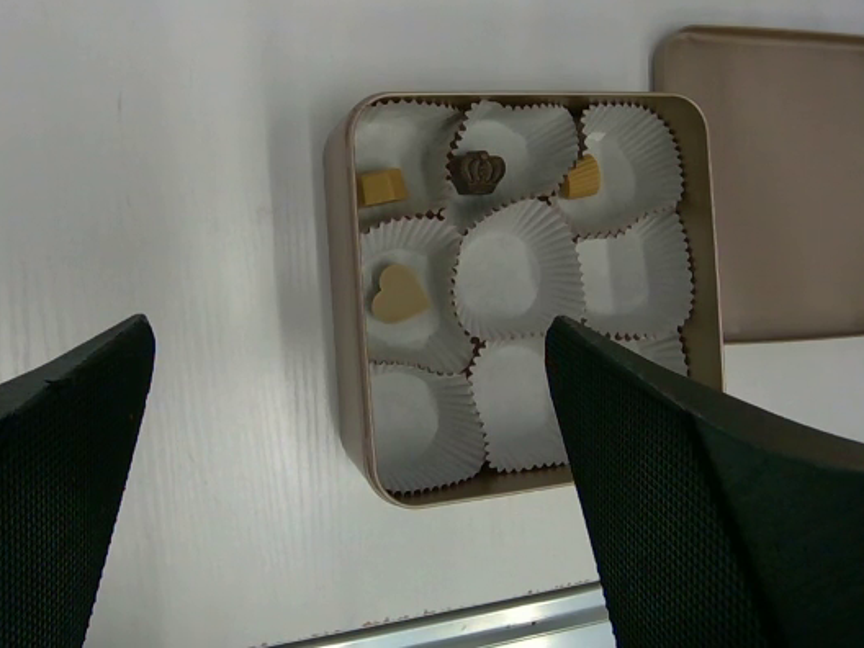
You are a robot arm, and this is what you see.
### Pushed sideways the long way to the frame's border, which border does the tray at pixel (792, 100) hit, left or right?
left

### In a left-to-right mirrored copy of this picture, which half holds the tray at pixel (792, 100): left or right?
left

